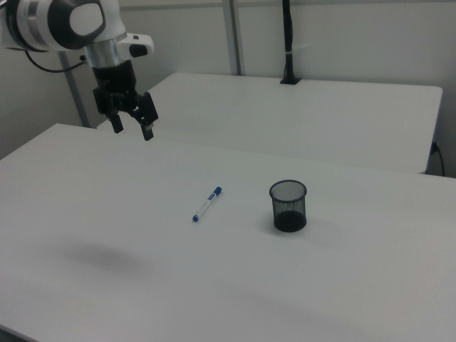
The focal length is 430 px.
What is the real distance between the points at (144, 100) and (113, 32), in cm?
13.8
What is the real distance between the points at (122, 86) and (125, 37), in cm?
9.2
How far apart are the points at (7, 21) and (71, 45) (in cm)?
11.5
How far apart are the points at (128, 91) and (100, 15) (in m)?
0.161
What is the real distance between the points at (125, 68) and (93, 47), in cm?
7.1
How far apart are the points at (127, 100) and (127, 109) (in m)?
0.019
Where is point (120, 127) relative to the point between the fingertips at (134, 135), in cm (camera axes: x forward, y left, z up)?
2.2, 3.5, 1.9
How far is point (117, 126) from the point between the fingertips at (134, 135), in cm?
4.7
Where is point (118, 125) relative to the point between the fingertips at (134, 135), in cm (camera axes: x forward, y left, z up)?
1.6, 3.8, 2.3
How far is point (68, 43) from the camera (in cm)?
70.3
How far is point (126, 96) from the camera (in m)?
0.860
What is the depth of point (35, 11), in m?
0.683
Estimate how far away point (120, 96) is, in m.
0.872
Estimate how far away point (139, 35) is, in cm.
84.0
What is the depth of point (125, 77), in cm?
83.6
